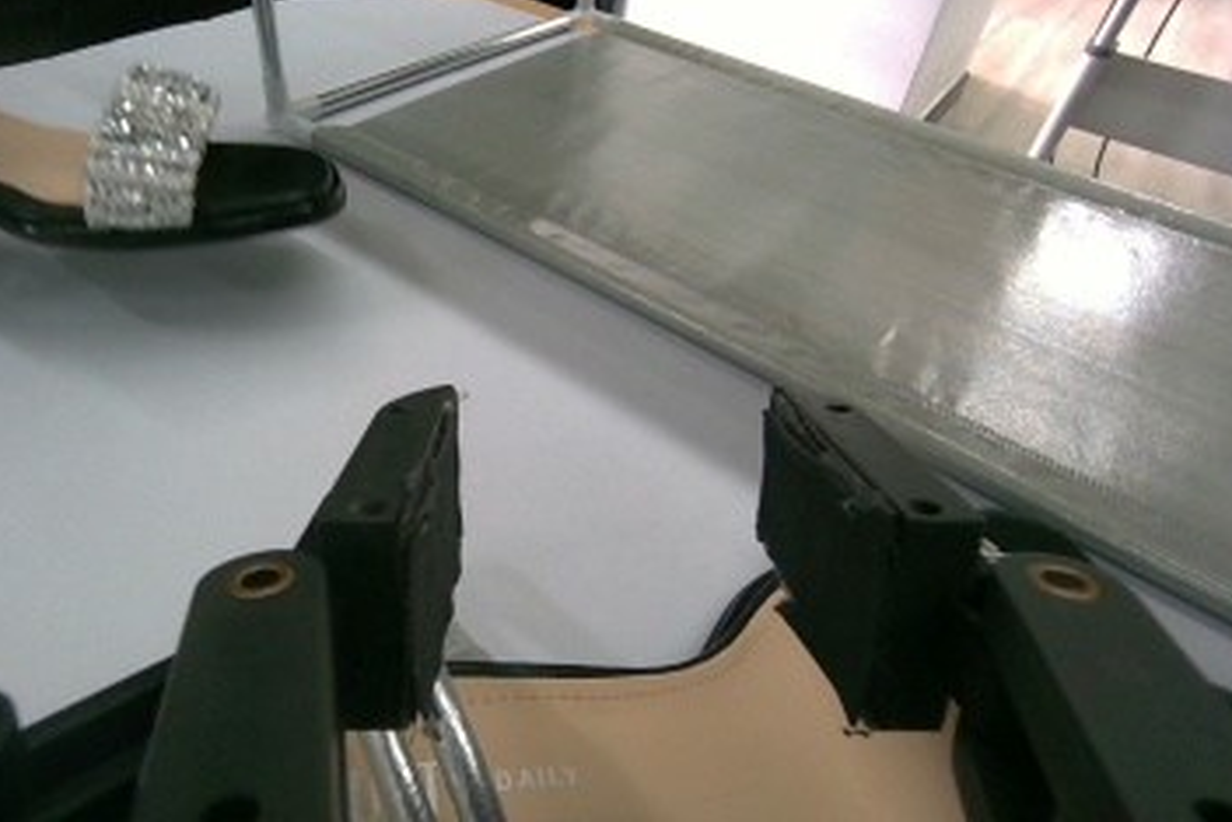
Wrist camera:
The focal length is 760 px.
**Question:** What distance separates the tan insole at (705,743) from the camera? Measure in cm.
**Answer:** 15.8

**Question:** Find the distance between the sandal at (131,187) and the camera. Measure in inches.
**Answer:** 9.6

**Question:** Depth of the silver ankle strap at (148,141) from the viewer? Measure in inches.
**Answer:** 9.7

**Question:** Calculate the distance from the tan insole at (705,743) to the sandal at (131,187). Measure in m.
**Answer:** 0.235

